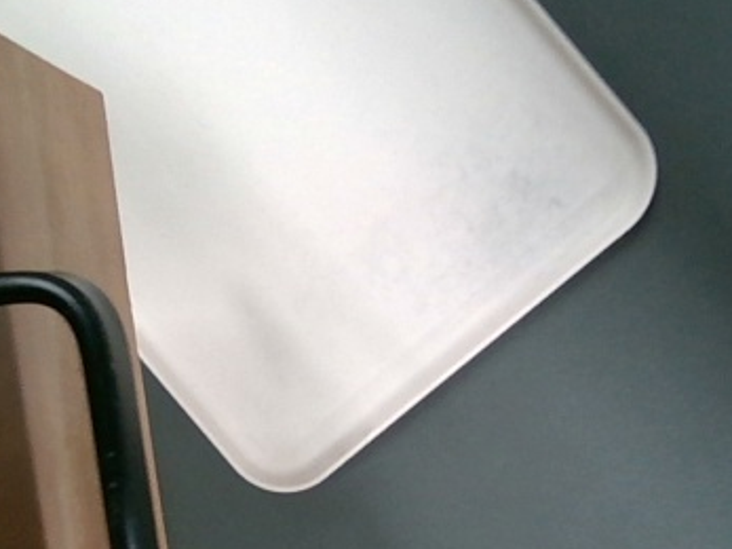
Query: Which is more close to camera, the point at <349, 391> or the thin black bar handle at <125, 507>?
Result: the thin black bar handle at <125, 507>
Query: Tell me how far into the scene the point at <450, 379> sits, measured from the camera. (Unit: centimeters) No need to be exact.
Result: ~43 cm
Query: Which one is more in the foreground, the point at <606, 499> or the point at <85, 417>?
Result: the point at <85, 417>
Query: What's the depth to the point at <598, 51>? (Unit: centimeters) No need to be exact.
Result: ~41 cm
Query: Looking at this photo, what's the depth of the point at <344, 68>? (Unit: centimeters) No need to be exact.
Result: ~43 cm
